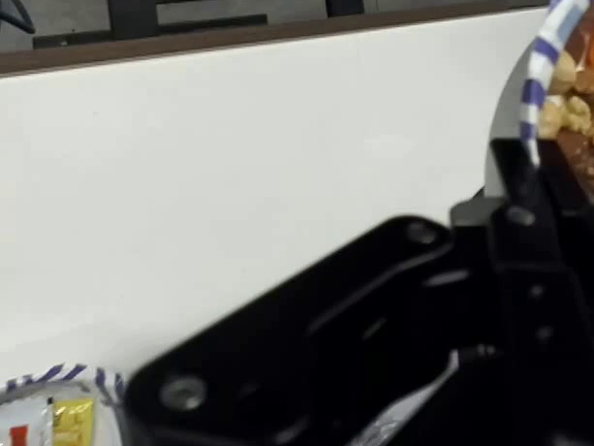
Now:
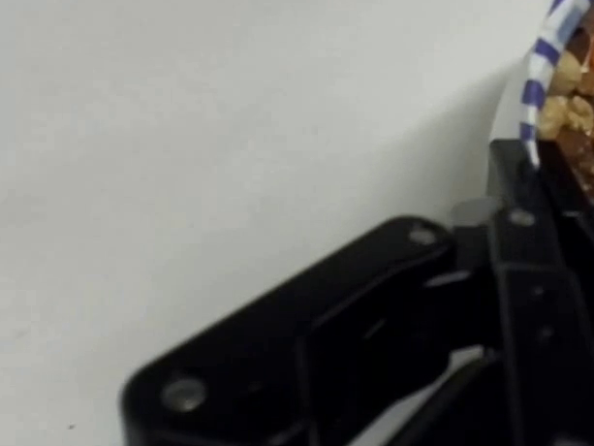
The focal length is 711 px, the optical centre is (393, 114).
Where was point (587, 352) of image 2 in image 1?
on the gripper
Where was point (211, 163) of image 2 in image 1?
[212, 203]
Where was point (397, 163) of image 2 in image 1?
[290, 219]
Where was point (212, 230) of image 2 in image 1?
[206, 230]
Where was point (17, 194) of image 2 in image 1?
[139, 200]
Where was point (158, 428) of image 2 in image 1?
on the gripper
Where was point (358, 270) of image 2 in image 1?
on the gripper
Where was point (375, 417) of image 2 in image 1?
on the gripper
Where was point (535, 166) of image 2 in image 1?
on the gripper
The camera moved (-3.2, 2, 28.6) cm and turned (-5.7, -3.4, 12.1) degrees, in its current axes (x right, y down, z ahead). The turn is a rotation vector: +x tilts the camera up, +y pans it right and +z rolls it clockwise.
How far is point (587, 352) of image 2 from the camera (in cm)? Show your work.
Same point in image 1: it moves with the camera, so can't triangulate
Depth ≈ 8.6 cm
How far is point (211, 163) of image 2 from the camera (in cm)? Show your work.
Same point in image 1: (212, 203)
Lens distortion: small
Corrected for the turn = (212, 203) rotated by (5.7, 3.4, -12.1) degrees = (272, 162)
Disparity in x = 272 − 211 = 61 px
Pixels from centre = 272 − 393 = -121 px
Depth = (focal length × move right − pixels from centre × move ahead) / disparity = (711 × (-3.2) − (-121) × 28.6) / 61 = (-2275.2 − (-3460.6)) / 61 = 1185.4 / 61 = 19.4 cm
